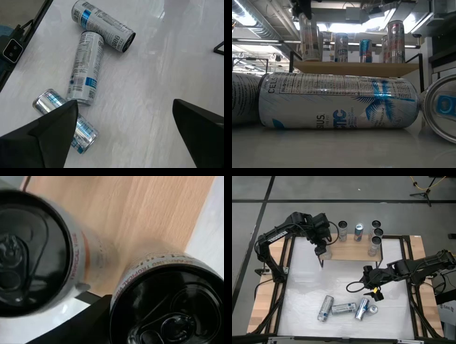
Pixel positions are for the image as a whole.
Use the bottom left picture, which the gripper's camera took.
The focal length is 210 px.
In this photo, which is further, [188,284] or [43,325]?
[43,325]

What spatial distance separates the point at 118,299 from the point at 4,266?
0.047m

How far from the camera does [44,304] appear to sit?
3.52 inches

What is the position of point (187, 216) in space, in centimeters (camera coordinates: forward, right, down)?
(22.8, 8.5, -4.9)

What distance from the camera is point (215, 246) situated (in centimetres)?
36.1

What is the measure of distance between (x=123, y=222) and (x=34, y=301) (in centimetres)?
16.7

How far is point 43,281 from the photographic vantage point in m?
0.090

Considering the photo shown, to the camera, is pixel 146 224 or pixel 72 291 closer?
pixel 72 291

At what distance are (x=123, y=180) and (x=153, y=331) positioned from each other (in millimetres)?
197

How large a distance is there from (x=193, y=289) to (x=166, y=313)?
14 mm

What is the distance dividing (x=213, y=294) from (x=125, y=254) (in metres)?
0.161

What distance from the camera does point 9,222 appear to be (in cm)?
9.2

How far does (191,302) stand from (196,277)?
0.010 metres

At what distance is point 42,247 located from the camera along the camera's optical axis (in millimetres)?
90

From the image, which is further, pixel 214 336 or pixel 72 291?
pixel 72 291

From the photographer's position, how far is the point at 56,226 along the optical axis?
9.1cm

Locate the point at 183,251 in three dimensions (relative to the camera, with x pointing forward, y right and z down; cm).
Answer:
(22.6, 8.0, -1.0)

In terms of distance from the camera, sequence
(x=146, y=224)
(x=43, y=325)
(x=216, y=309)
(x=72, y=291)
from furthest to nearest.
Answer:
(x=43, y=325) > (x=146, y=224) > (x=72, y=291) > (x=216, y=309)

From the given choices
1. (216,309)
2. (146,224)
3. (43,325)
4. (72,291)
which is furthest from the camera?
(43,325)

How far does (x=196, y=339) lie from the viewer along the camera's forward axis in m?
0.081

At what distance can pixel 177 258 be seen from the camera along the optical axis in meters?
0.089

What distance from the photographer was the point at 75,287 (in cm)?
10.1

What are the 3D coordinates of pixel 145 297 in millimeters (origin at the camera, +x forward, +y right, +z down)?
(85, 14, 15)
